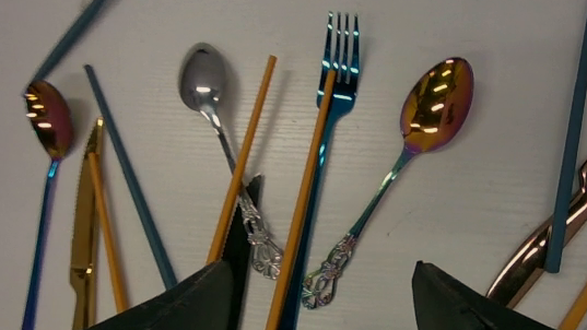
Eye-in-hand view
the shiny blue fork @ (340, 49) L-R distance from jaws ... 1.1 centimeters to the right
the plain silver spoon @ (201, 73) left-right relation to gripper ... left
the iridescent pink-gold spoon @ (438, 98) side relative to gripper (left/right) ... right
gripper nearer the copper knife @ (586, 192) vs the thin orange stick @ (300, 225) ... the thin orange stick
